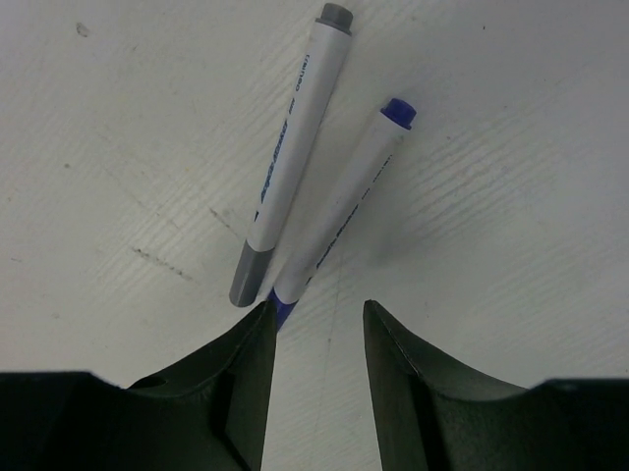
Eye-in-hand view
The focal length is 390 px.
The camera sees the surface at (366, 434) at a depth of 20.4 centimetres.
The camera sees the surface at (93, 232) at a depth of 17.4 centimetres.
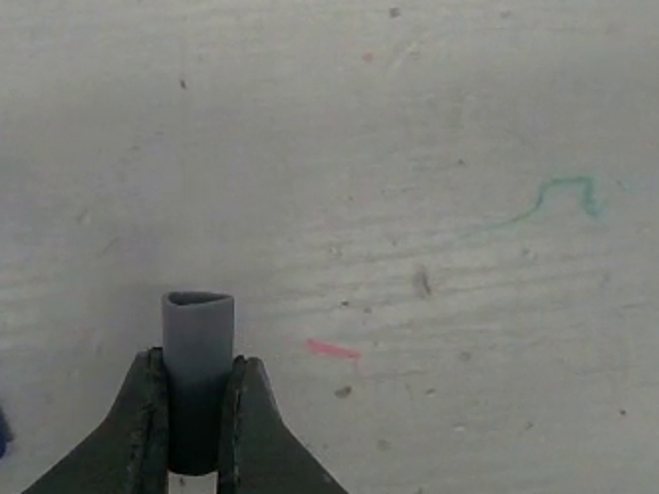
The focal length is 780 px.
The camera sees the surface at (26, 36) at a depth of 14.1 centimetres.
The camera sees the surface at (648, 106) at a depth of 17.1 centimetres.
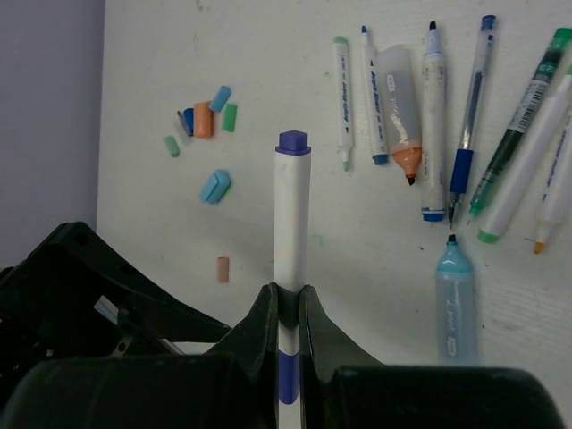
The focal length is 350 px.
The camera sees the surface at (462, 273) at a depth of 23.3 centimetres.
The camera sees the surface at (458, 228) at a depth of 24.3 centimetres.
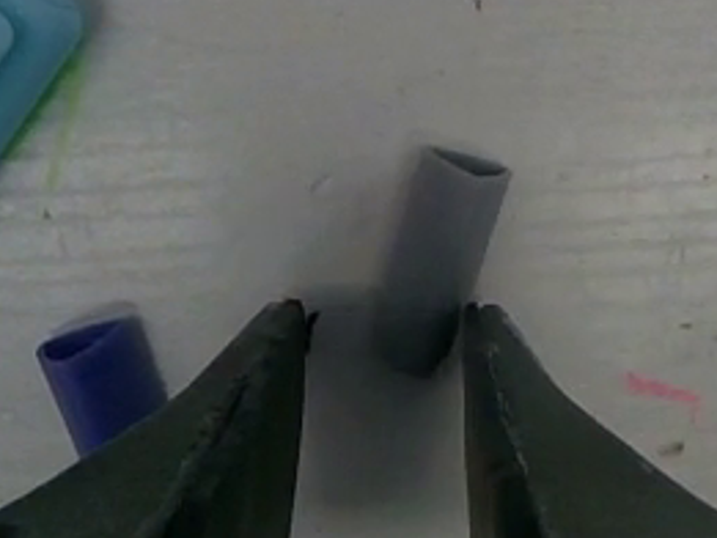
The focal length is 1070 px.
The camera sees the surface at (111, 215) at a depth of 15.1 centimetres.
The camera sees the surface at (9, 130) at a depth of 13.8 centimetres.
